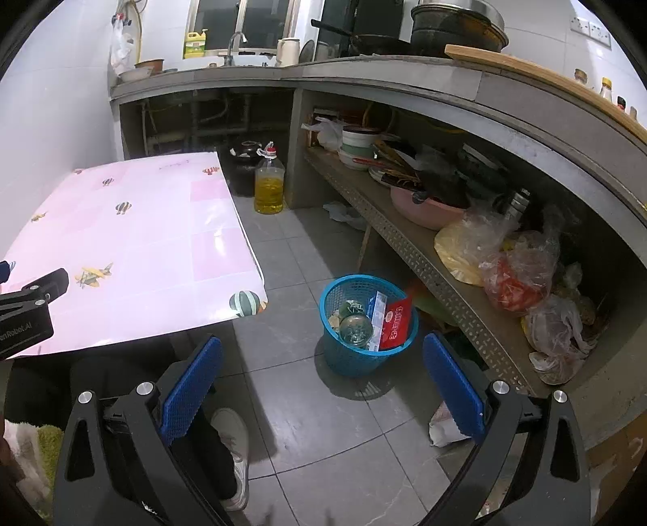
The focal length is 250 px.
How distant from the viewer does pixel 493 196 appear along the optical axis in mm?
668

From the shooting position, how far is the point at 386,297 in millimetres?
685

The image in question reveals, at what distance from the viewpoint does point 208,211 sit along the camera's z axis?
0.362m

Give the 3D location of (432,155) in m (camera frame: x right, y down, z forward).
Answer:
(0.404, -0.402, 0.767)

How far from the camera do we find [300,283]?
3.110 feet

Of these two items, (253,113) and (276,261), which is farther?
(253,113)

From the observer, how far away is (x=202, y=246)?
29.4 centimetres

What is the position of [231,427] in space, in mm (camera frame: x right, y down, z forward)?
(-214, 384, 485)

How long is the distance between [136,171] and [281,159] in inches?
38.81

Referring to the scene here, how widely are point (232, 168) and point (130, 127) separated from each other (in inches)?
29.89

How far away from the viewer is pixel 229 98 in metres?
1.217

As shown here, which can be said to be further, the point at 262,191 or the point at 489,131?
the point at 262,191

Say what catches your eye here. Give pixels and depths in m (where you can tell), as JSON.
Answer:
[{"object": "long low shelf", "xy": [425, 259], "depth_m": 0.540}, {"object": "crumpled white wrapper", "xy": [445, 425], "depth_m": 0.494}, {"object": "white shoe", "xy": [233, 441], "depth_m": 0.452}, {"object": "clear bottle", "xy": [355, 329]}, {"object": "blue plastic waste basket", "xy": [344, 356], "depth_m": 0.565}, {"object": "red packet", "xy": [396, 328], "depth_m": 0.578}]

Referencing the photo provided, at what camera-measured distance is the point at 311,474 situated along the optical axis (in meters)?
0.454

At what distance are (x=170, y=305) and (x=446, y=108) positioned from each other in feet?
1.684

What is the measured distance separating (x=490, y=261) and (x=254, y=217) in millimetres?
1115

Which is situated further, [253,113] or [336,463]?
[253,113]

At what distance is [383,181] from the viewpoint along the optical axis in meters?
0.559
